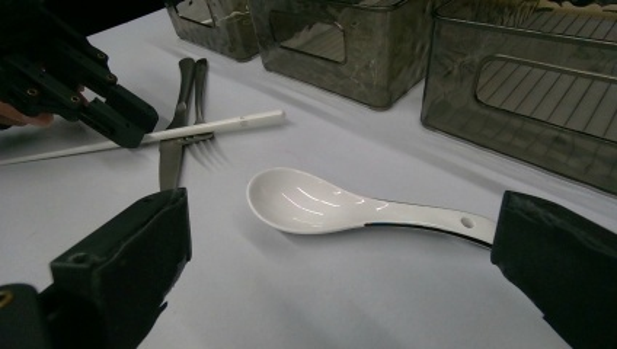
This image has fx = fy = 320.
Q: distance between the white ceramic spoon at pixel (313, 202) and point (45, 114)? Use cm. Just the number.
20.3
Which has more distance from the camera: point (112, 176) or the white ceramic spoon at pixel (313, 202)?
point (112, 176)
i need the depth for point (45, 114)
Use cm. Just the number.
22.3
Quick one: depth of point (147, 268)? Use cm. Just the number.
6.8
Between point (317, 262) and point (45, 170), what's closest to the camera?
point (317, 262)
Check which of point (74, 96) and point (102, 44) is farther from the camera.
point (102, 44)
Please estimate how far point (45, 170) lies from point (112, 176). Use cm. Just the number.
6.8
